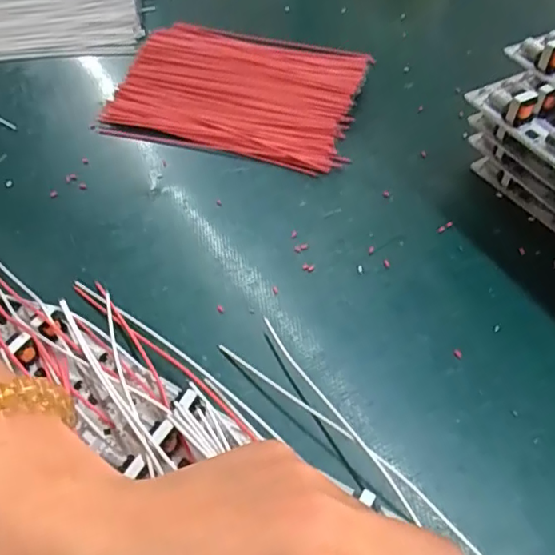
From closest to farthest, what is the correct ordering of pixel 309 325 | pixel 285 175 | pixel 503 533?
pixel 503 533, pixel 309 325, pixel 285 175

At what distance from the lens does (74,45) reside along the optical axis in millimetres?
389

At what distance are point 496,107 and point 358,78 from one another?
110 millimetres

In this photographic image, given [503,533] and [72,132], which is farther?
[72,132]

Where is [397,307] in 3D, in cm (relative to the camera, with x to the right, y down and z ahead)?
(5.4, 1.4, 25.5)

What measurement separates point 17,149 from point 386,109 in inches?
8.63

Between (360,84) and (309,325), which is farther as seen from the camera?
(360,84)

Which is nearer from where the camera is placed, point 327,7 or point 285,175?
point 285,175

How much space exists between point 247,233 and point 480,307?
11.6 centimetres

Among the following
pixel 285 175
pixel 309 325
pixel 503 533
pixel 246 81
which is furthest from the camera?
pixel 246 81

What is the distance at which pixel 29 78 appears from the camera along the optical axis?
36.6 centimetres

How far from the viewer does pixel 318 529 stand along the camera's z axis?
132 mm

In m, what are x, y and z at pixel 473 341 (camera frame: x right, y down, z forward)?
(0.085, 0.028, 0.243)

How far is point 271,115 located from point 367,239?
0.104 metres

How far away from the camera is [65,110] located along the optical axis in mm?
343

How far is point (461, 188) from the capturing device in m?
0.300

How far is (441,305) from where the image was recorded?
0.831 ft

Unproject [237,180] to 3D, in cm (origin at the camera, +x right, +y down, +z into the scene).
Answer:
(-2.2, -5.3, 30.9)

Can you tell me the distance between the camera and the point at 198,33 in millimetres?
375

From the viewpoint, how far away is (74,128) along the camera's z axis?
13.10 inches

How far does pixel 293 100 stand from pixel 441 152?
0.302 ft

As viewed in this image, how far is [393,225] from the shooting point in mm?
284

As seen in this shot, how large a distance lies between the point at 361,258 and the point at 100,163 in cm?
15.7
